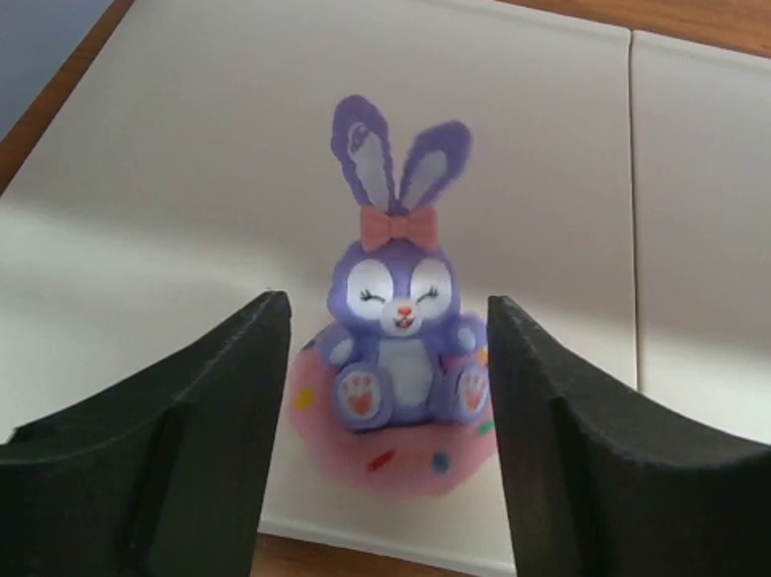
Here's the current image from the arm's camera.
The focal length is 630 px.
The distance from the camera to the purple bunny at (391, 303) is 16.0 cm.
